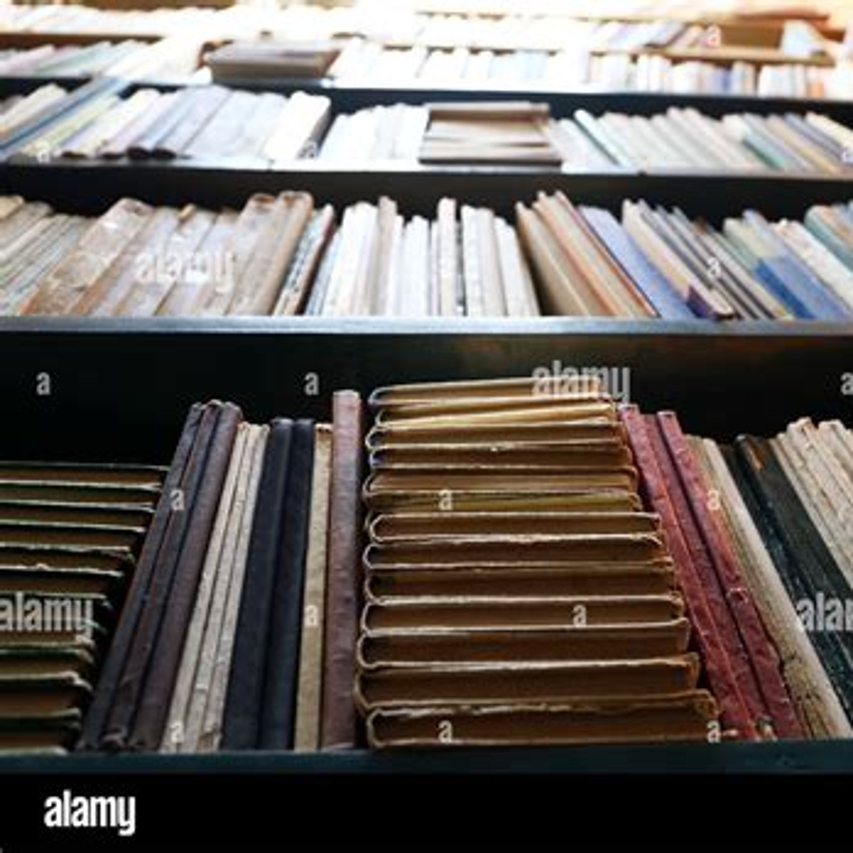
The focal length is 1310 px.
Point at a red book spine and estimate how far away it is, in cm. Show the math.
Pixel: (734, 584)
Endpoints: (665, 413), (792, 736)
Size in pixels = sqrt((792 - 665)^2 + (736 - 413)^2) = 347 px
Physical size ≈ 22.7 cm
Distance = focal length * physical size / size in pixels = 1310 * 22.7 / 347 = 85.7 cm
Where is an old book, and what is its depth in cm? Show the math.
Pixel: (341, 574)
Endpoints: (337, 746), (349, 393)
Size in pixels = sqrt((349 - 337)^2 + (746 - 393)^2) = 353 px
Physical size ≈ 22.7 cm
Distance = focal length * physical size / size in pixels = 1310 * 22.7 / 353 = 84.2 cm
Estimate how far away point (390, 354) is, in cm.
103.6
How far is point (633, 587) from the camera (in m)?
0.83
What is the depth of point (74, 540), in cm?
87.7
